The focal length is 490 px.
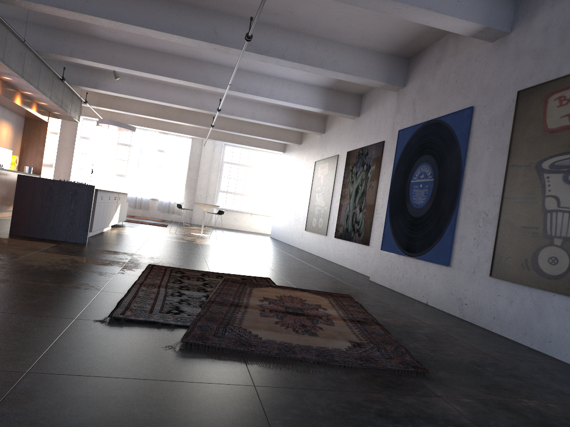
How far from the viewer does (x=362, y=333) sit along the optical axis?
4195mm

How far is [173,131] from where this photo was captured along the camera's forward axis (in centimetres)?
1881

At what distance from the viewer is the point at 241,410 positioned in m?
2.28

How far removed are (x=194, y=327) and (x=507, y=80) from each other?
15.0 feet

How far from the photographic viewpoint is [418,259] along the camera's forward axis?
7279 millimetres

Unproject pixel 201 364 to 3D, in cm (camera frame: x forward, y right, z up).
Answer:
(284, -60, -81)

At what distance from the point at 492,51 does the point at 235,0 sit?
147 inches

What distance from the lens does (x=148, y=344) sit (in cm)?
307

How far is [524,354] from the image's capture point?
4423 millimetres

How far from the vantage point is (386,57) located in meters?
8.54

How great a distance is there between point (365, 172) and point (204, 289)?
604cm

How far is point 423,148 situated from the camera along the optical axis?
760 centimetres

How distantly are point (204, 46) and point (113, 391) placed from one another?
6865 millimetres

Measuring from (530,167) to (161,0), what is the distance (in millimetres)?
5928

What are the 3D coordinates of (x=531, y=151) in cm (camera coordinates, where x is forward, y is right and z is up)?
(519, 237, 77)

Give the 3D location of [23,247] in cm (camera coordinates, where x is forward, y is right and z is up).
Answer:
(658, -377, -31)

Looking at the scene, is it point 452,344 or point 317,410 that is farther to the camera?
point 452,344

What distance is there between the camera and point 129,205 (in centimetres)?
2090

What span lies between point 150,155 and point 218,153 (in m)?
2.90

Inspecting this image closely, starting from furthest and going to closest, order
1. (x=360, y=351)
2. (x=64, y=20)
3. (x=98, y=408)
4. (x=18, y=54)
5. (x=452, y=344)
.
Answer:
(x=64, y=20)
(x=18, y=54)
(x=452, y=344)
(x=360, y=351)
(x=98, y=408)

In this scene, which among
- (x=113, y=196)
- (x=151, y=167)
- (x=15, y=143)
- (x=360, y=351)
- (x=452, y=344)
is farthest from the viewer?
(x=151, y=167)

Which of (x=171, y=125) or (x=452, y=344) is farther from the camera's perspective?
(x=171, y=125)

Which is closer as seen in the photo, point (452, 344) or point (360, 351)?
point (360, 351)
